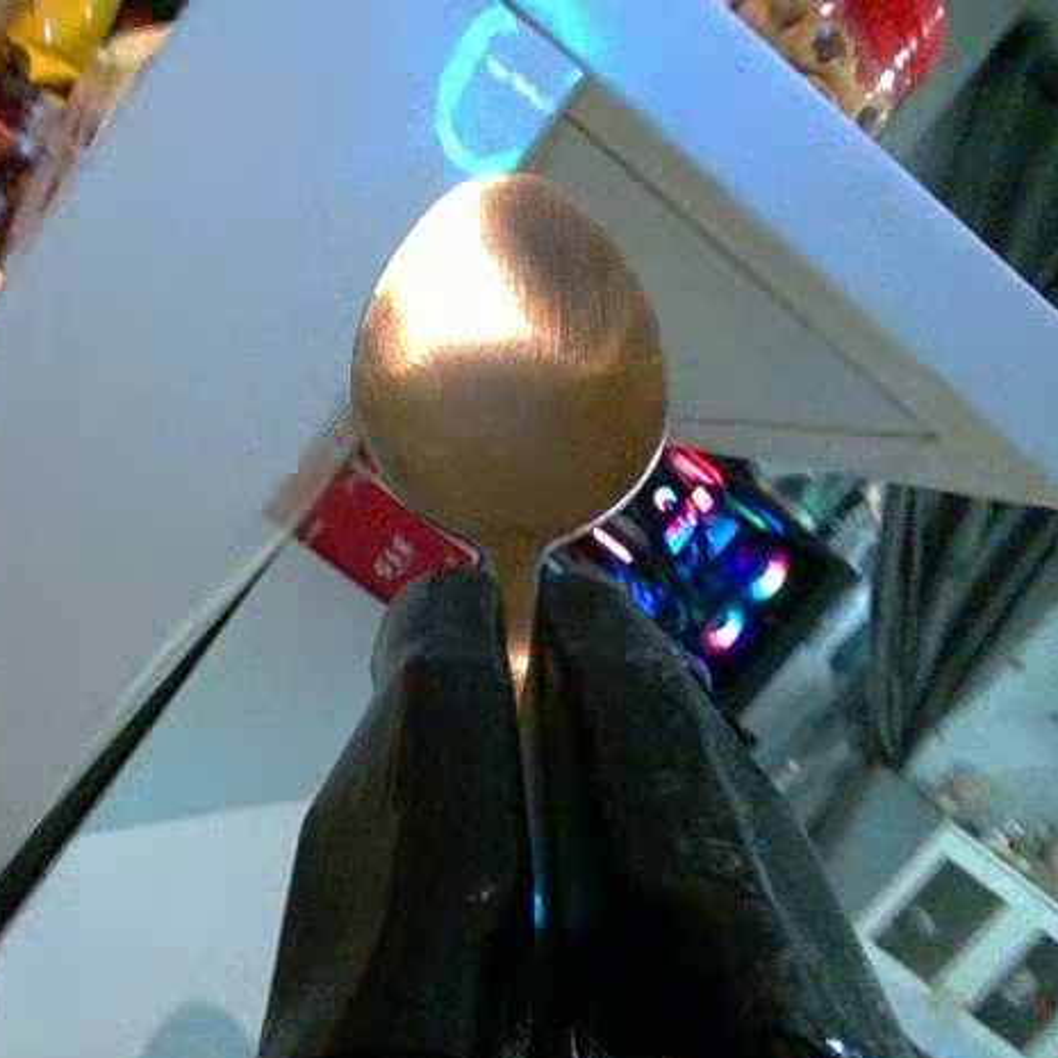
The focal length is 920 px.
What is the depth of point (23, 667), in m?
0.264
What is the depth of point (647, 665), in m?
0.076
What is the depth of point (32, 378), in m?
0.250
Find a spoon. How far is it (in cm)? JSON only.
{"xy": [506, 387], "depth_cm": 11.4}
